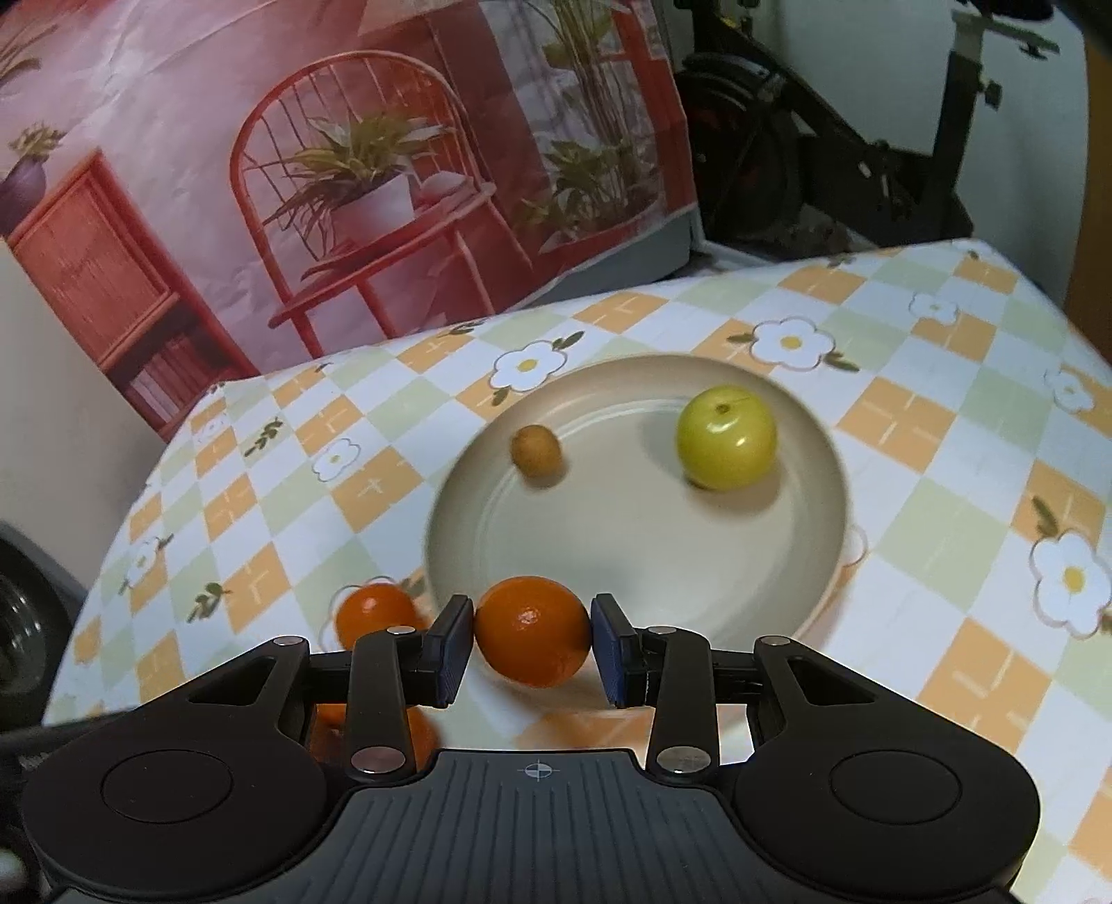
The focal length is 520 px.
1. What's the camera depth reading for the small brown fruit @ 535,453 in centimetres?
roughly 26.5 cm
2. What's the camera depth reading for the yellow-green fruit @ 727,437 in centimetres?
roughly 20.9 cm
3. What's the camera depth reading for the plate in centimetres?
roughly 23.4 cm
4. For my lab report, what is the width of the small brown fruit @ 535,453 in centimetres?
roughly 2.7 cm
